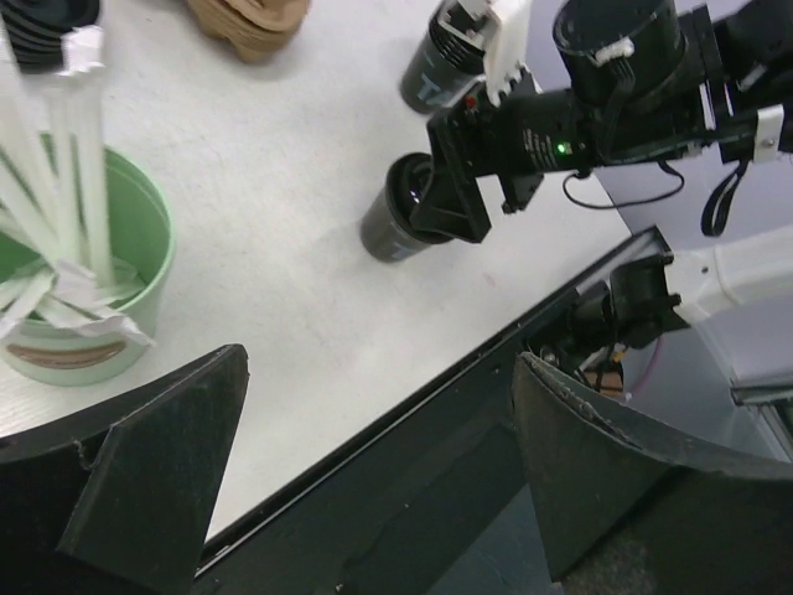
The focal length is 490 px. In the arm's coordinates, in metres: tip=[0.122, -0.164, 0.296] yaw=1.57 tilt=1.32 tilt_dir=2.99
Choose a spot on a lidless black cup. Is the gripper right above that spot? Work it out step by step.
Lidless black cup: pixel (389, 238)
Going straight down, the gripper lands at: (210, 447)
Offset right in the image ≈ 0.122 m
Offset up in the image ≈ 0.191 m
Image right, in the arm's axes = (cos(yaw), sin(yaw)) = (cos(1.57), sin(1.57)) = (0.001, 1.000)
Image up, in the arm's axes = (-sin(yaw), cos(yaw)) = (-1.000, 0.001)
Move = offset right * image right + offset up * image up = 0.122 * (0.001, 1.000) + 0.191 * (-1.000, 0.001) = (-0.191, 0.122) m
New position = tip + move = (0.122, -0.164) + (-0.191, 0.122) = (-0.069, -0.042) m
Length of the move = sqrt((-0.191)^2 + 0.122^2) = 0.227 m
Lined up (within 0.02 m)? 0.227 >= 0.02, so no
